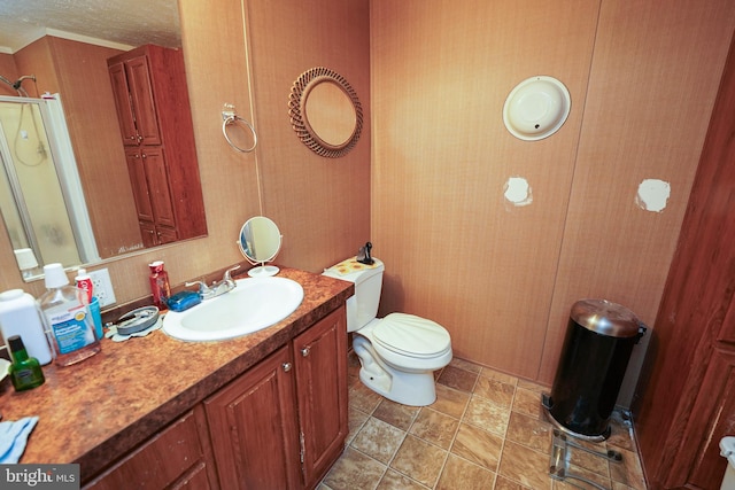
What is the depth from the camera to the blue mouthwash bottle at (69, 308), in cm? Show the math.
Opposite edges: (51, 263), (79, 362)
Actual size across the line of sight ≈ 27.0 cm
Apparent size = √((79 - 51)² + (362 - 263)²) = 103 px
Focal length ≈ 320 px
Depth = focal length × actual size / apparent size = 320 × 27.0 / 103 = 83.9 cm
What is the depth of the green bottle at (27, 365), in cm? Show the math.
Opposite edges: (15, 335), (31, 389)
Actual size across the line of sight ≈ 12.9 cm
Apparent size = √((31 - 15)² + (389 - 335)²) = 56 px
Depth = focal length × actual size / apparent size = 320 × 12.9 / 56 = 73.7 cm
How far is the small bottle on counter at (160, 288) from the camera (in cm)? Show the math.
Opposite edges: (155, 260), (164, 309)
Actual size across the line of sight ≈ 17.2 cm
Apparent size = √((164 - 155)² + (309 - 260)²) = 50 px
Depth = focal length × actual size / apparent size = 320 × 17.2 / 50 = 110.1 cm
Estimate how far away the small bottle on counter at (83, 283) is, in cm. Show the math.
Opposite edges: (79, 268), (90, 302)
Actual size across the line of sight ≈ 10.2 cm
Apparent size = √((90 - 79)² + (302 - 268)²) = 36 px
Depth = focal length × actual size / apparent size = 320 × 10.2 / 36 = 90.7 cm
